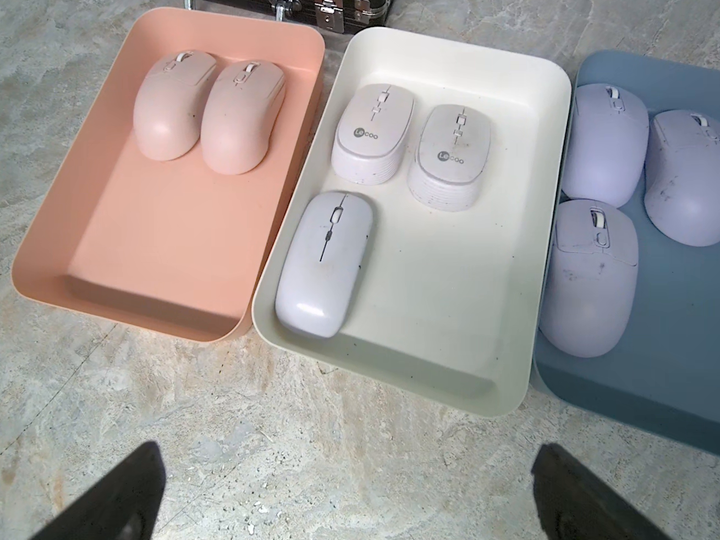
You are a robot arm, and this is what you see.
Question: From where this photo was taken, how far away is the point at (39,379)? Round it.
Answer: roughly 28cm

Question: Any salmon-pink tray in view?
Answer: yes

Question: Depth to the point at (77,528), please. Round it.
Answer: roughly 7cm

Question: Give a pixel on a white tray, and its distance along the optical axis in centimetres.
Answer: (434,301), 30cm

